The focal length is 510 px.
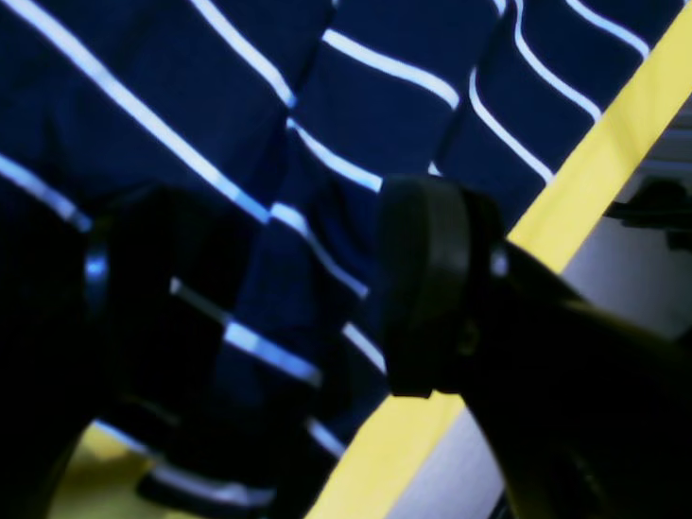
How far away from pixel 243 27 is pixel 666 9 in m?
0.156

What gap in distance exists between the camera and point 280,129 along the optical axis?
129 mm

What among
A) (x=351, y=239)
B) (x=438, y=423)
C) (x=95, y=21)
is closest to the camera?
(x=95, y=21)

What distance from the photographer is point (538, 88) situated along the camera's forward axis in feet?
0.566

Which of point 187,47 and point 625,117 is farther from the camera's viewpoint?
point 625,117

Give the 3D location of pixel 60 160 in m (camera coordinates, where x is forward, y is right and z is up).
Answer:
(0.102, -0.061, 0.021)

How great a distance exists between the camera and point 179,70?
113 mm

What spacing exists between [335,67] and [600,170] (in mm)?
151

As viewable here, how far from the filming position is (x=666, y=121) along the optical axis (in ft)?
0.840

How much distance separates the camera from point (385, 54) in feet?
0.441

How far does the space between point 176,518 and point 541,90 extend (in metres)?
0.172

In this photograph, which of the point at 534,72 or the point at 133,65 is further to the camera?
the point at 534,72

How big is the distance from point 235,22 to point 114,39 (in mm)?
29

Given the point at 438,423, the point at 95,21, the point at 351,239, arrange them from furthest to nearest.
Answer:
the point at 438,423 → the point at 351,239 → the point at 95,21

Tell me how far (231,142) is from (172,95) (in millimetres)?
17

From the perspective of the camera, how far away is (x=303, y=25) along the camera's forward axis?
12.6cm

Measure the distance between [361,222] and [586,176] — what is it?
13.5cm

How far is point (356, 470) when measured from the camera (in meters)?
0.184

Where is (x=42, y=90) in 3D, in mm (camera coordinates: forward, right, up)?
(97, -62, 34)

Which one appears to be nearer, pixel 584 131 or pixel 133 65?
pixel 133 65

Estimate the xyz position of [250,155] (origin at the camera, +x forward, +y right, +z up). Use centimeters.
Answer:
(12.6, -2.4, 2.6)

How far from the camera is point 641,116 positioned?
242 millimetres

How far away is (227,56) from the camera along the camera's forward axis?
11.8 cm
